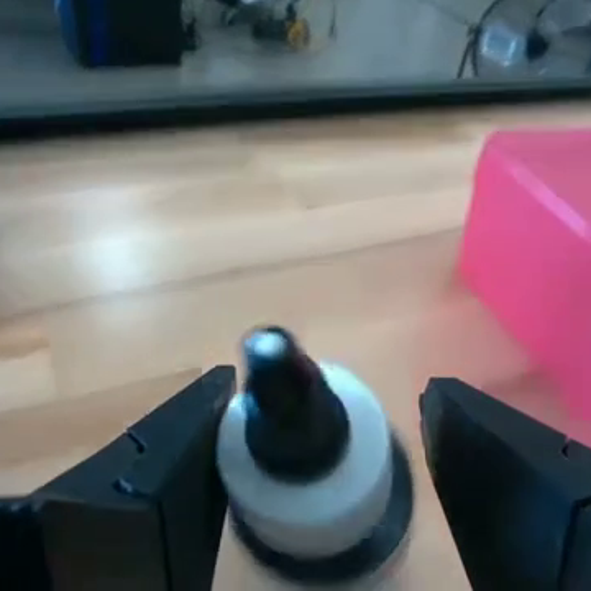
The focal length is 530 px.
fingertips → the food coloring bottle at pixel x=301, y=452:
35 millimetres
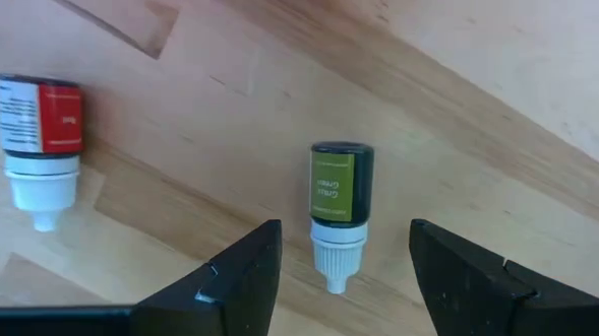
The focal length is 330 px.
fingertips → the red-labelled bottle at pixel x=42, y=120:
98 millimetres
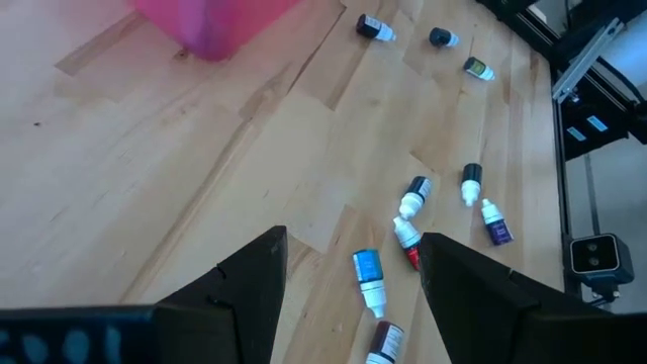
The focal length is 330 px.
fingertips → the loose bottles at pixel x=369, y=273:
136 millimetres
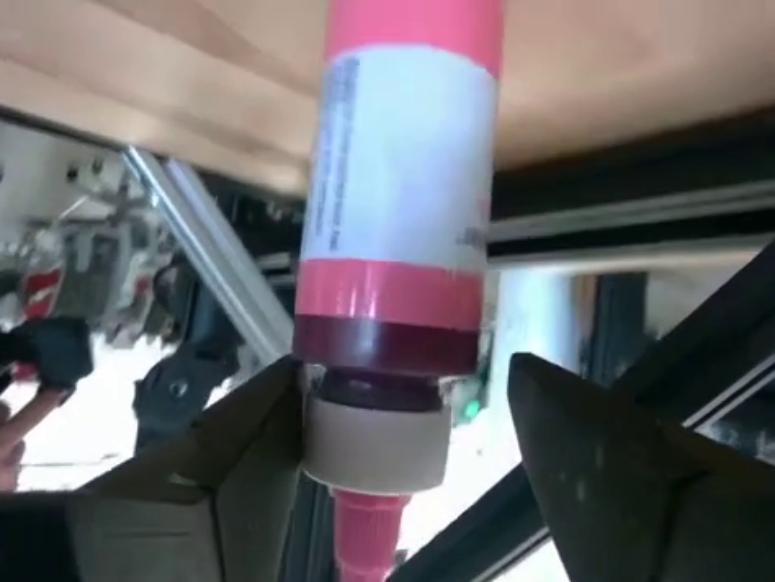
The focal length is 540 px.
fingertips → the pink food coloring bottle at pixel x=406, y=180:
45 millimetres
